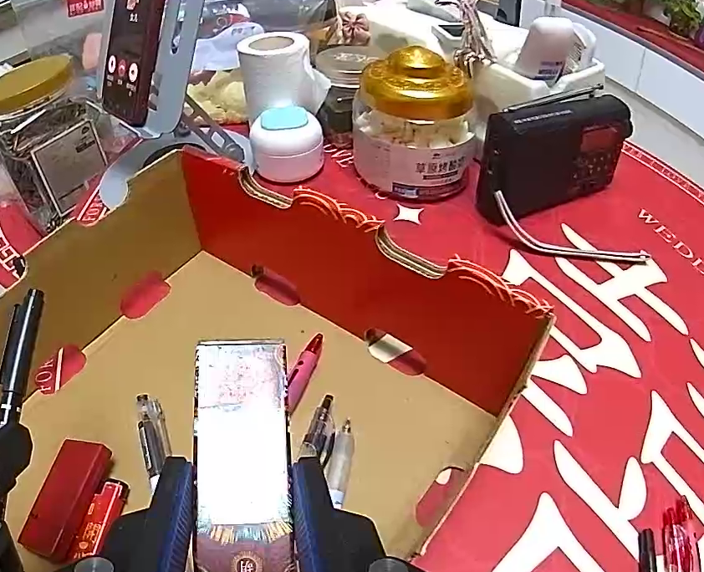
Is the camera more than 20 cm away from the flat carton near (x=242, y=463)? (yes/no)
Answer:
No
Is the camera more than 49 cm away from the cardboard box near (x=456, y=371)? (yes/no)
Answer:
No
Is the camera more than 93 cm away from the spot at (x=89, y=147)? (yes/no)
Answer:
No
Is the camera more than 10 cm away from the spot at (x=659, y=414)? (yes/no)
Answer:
Yes
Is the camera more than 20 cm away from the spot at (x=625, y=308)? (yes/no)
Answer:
Yes
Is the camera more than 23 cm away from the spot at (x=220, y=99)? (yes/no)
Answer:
Yes
